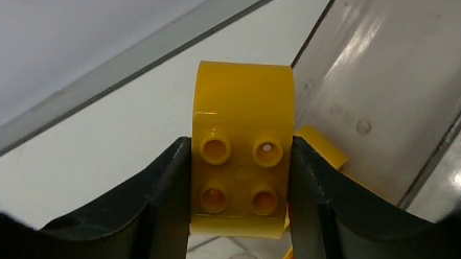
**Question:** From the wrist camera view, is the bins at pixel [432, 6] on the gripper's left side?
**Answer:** nope

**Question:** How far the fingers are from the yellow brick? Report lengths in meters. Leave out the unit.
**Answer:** 0.021

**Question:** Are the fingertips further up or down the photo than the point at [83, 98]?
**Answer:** down

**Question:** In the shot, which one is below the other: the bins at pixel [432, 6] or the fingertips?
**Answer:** the fingertips

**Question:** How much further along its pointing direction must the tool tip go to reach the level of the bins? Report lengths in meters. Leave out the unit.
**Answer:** 0.111

